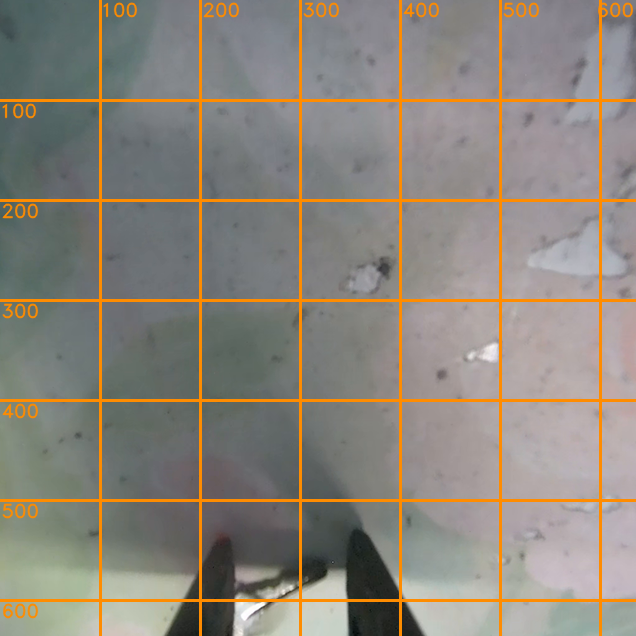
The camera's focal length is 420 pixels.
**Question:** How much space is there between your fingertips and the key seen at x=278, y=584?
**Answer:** 0.4 inches away.

